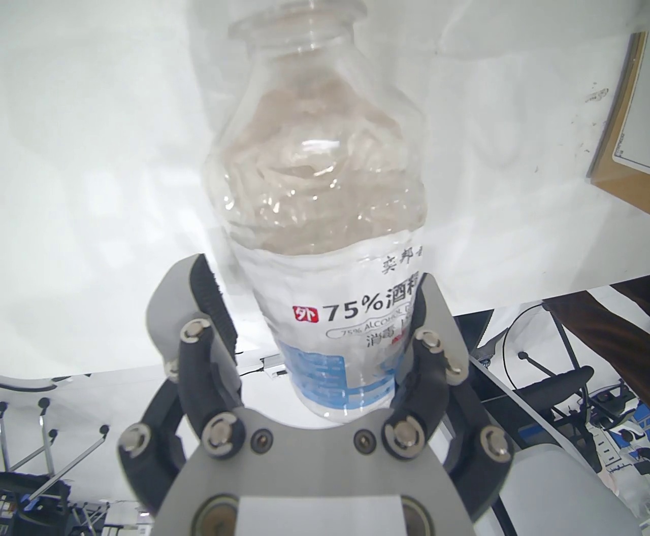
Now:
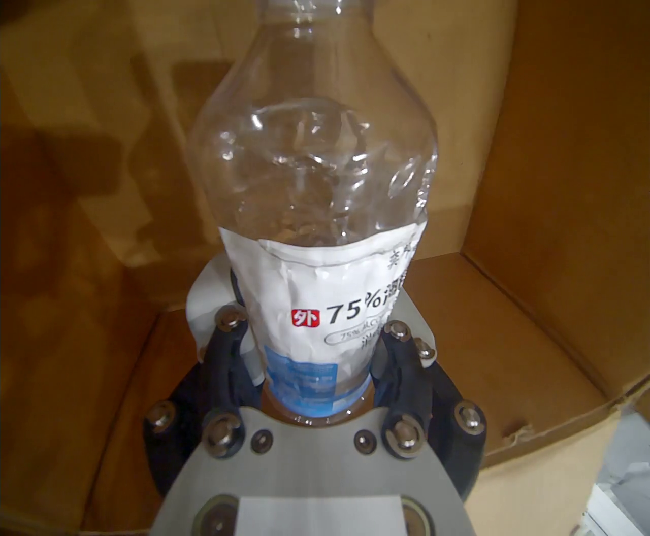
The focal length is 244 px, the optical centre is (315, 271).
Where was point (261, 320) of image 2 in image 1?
moved
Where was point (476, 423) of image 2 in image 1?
on the gripper
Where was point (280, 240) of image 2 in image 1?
moved
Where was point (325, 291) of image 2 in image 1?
moved
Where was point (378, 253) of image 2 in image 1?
moved
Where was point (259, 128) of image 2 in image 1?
moved
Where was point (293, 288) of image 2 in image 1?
moved
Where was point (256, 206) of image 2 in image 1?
moved
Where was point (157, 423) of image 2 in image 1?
on the gripper
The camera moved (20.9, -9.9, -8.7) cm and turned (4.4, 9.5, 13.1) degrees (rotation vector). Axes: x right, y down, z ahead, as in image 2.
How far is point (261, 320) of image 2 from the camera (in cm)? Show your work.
Match in image 1: it moved, so can't triangulate
Depth ~ 8.0 cm
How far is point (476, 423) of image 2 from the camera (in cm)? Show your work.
Match in image 1: it moves with the camera, so can't triangulate
Depth ~ 6.9 cm
